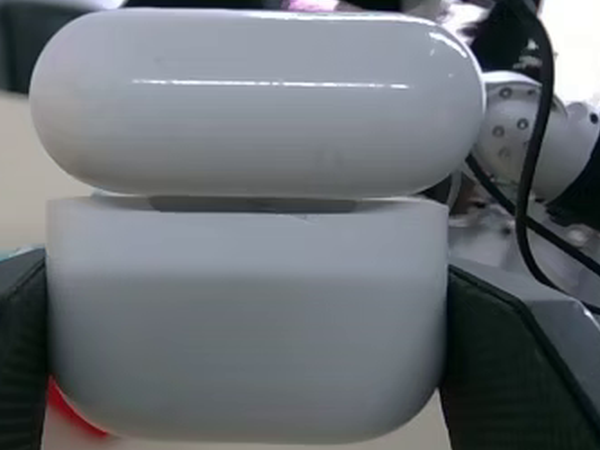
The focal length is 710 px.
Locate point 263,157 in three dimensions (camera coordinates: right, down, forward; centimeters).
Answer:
(-0.4, -0.8, 8.2)

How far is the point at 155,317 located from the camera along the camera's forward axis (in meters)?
0.083

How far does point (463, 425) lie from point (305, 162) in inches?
1.46

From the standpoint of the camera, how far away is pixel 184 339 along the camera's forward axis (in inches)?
3.28

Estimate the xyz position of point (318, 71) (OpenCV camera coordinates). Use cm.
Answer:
(0.2, -1.8, 8.3)

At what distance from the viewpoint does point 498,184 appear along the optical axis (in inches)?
15.59

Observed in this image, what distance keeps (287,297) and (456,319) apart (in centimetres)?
2.2

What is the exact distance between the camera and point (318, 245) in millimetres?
85

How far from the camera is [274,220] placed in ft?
0.280

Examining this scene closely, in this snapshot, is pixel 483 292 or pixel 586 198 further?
pixel 586 198

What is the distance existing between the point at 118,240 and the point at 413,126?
37 millimetres

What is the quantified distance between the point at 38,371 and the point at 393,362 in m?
0.042

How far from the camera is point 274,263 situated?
0.277 feet

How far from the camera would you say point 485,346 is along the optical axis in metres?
0.085

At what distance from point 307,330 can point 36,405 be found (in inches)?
1.30

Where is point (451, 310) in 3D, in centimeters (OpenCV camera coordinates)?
(1.8, 1.1, 9.3)

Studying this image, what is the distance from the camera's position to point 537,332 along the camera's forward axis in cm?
7.6

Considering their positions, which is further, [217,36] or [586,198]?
[586,198]

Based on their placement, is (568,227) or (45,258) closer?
(45,258)

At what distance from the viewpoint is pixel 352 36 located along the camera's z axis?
85 mm

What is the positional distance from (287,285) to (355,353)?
0.011 metres
